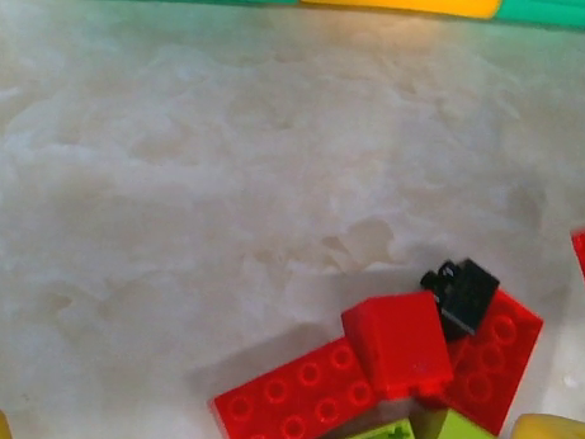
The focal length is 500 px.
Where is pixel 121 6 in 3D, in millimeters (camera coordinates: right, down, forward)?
(-94, -116, 275)

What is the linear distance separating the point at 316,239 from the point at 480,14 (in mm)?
171

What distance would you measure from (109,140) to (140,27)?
0.239 feet

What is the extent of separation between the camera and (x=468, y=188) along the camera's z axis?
293mm

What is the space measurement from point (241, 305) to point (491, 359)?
0.118 metres

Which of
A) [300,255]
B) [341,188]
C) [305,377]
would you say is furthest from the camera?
[341,188]

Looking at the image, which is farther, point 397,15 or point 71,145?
point 397,15

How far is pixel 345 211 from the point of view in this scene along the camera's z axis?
264mm

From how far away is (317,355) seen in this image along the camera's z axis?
20.9 cm

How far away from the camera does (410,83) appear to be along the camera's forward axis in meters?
0.312

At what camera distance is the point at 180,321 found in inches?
8.57

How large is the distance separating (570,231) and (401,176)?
4.26 inches

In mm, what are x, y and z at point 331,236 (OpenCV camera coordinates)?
(20, 9, 256)

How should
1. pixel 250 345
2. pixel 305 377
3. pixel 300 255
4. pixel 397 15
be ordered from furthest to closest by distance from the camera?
pixel 397 15 → pixel 300 255 → pixel 250 345 → pixel 305 377

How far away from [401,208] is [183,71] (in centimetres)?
13.8

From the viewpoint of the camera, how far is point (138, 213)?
0.232 meters

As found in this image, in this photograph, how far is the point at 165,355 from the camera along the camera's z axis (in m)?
0.210

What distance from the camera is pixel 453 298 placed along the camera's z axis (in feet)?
0.739

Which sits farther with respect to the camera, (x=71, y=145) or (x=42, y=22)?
(x=42, y=22)

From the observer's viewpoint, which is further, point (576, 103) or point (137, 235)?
point (576, 103)

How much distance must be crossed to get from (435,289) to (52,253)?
0.173 metres

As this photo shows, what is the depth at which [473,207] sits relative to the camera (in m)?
0.289

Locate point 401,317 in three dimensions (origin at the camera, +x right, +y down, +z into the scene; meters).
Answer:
(0.046, 0.042, 0.214)
